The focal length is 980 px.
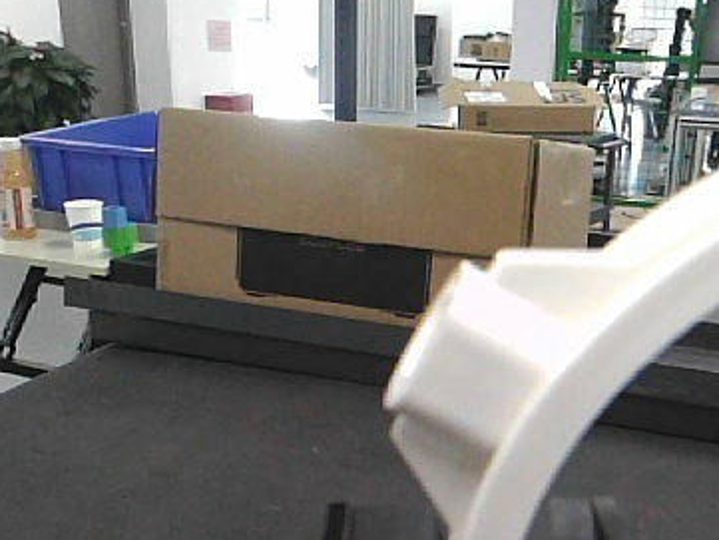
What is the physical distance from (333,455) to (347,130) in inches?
13.87

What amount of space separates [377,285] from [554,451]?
39.91 inches

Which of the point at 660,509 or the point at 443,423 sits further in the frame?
the point at 660,509

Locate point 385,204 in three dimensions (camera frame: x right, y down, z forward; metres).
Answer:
(0.028, -0.071, 1.074)

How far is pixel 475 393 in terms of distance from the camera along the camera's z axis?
0.087m

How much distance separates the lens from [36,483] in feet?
2.986

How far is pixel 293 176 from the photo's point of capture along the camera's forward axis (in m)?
1.118

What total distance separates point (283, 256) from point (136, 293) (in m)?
0.191

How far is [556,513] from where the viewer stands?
106mm

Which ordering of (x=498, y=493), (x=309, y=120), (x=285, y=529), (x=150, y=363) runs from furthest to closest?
(x=150, y=363), (x=309, y=120), (x=285, y=529), (x=498, y=493)

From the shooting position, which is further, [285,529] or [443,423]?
[285,529]

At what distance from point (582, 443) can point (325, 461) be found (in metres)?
0.254

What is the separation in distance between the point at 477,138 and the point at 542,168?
0.075 metres

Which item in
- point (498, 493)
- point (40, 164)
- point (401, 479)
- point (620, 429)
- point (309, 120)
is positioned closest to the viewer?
point (498, 493)

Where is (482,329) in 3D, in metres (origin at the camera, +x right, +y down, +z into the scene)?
(0.011, 0.005, 0.087)

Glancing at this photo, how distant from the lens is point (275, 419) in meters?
1.028

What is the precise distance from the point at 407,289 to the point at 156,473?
0.331 metres

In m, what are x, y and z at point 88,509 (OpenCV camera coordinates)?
(-0.226, 0.202, 0.858)

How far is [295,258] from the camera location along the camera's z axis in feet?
3.729

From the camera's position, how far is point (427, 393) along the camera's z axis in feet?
0.285

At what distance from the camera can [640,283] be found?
0.280 feet

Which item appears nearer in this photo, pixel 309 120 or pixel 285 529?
pixel 285 529

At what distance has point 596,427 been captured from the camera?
99.0 cm
